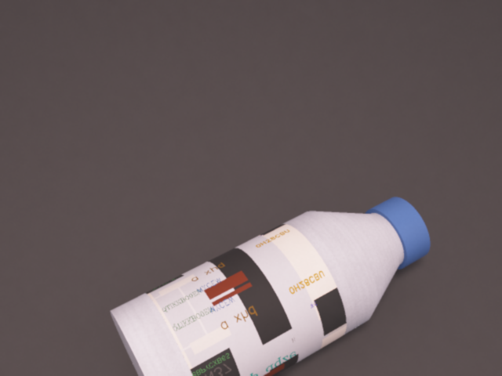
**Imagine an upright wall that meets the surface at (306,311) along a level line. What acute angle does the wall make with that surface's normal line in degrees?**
roughly 43 deg

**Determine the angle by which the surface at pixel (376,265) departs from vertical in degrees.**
roughly 41 deg

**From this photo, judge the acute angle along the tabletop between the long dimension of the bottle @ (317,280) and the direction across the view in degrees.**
roughly 31 deg

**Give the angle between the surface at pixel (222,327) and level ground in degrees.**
roughly 22 deg

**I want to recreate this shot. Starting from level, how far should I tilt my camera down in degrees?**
roughly 54 deg

